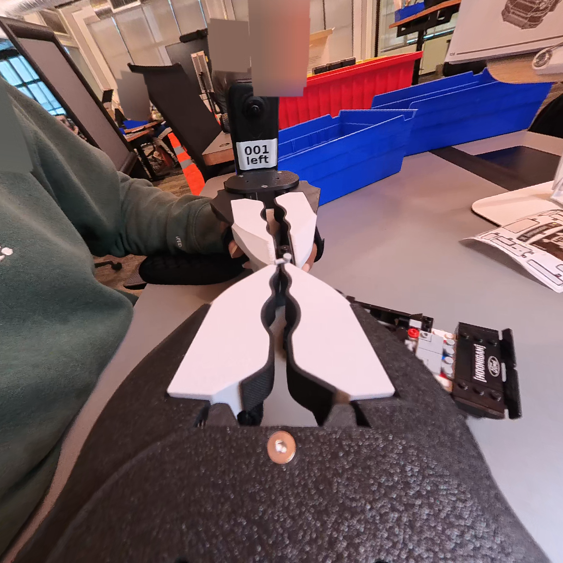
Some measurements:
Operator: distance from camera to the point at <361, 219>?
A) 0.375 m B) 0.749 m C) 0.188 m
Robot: A)
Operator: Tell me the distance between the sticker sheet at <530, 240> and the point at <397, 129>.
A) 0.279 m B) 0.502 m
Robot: A)
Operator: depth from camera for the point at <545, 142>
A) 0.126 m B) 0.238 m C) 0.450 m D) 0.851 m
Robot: C)
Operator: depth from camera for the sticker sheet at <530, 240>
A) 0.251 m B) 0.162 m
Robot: A)
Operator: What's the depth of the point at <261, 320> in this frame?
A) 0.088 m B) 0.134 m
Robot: A)
